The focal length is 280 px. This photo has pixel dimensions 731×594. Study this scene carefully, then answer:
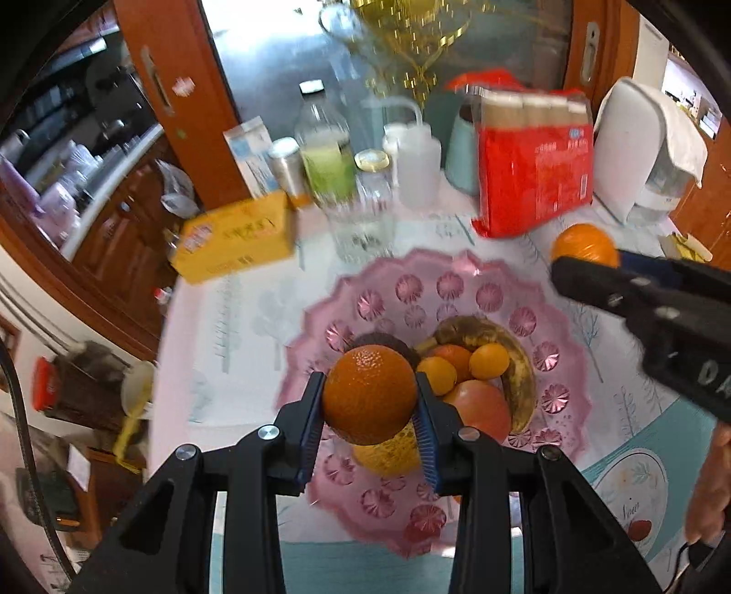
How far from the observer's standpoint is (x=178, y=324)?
347 millimetres

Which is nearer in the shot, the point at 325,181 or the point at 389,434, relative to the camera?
the point at 389,434

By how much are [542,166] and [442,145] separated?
0.197m

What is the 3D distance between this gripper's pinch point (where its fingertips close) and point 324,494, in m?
0.115

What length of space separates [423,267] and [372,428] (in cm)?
21.3

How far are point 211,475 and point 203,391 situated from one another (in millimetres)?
280

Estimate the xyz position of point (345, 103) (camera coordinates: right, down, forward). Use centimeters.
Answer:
(-3.0, -33.6, 36.6)

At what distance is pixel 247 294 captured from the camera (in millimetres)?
356

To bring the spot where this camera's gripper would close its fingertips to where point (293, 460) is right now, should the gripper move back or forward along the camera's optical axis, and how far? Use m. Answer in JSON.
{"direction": "back", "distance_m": 0.060}

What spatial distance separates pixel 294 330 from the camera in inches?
12.70

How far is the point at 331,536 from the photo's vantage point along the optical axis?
0.672 ft

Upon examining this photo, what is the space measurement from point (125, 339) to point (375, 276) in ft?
3.656

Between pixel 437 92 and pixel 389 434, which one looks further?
pixel 437 92

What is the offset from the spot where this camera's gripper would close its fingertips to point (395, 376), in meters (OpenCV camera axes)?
(0.012, -0.011, -0.031)

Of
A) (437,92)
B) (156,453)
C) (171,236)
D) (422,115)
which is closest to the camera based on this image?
(156,453)

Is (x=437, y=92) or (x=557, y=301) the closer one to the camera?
(x=557, y=301)

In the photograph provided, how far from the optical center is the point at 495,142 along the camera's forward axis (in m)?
0.261

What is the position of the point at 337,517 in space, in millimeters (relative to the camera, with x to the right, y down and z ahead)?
(-19, 151, 163)

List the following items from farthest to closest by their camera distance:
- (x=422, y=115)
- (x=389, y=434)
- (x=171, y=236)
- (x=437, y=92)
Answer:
(x=171, y=236) → (x=422, y=115) → (x=437, y=92) → (x=389, y=434)

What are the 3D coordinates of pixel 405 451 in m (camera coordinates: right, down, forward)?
(0.031, 0.103, 0.185)

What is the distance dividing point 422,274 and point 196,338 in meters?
0.300

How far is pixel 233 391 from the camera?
0.290 meters

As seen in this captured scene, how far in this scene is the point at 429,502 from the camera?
7.45 inches

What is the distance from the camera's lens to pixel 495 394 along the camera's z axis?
20.2 centimetres

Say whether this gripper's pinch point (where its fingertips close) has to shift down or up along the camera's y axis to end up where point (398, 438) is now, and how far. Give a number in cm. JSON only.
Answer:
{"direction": "down", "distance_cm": 5.8}

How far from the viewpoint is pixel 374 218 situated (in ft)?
1.198

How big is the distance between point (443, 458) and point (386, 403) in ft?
0.096
